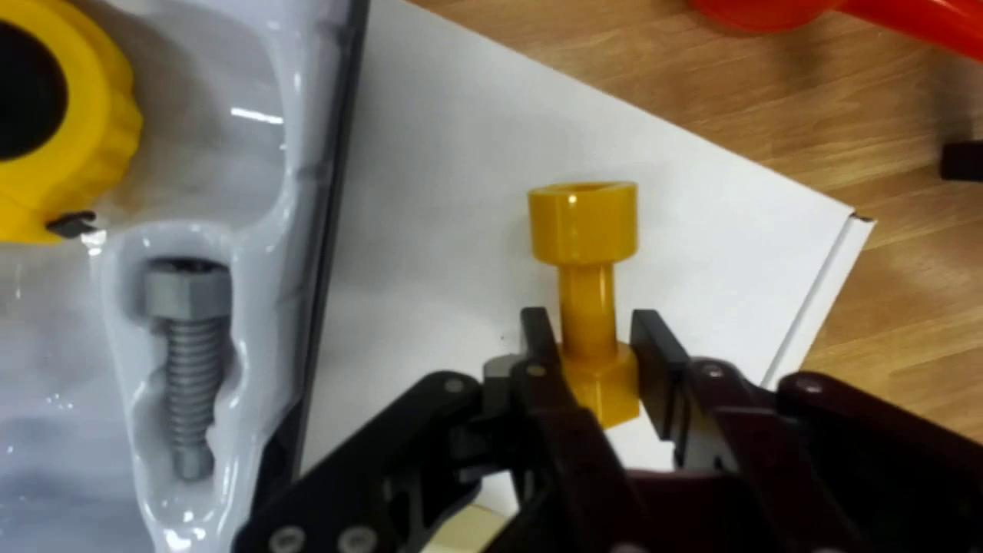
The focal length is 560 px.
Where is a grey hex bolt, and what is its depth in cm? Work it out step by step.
Location: (191, 362)
Edges: (186, 257), (196, 480)
Span in pixels = √((196 - 186)² + (480 - 257)²) = 223 px
Physical span ≈ 5.3 cm
Distance from the camera = focal length × physical span / span in pixels = 560 × 5.3 / 223 = 13.3 cm
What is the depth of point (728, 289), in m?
0.195
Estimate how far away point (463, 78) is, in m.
0.166
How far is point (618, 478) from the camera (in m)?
0.086
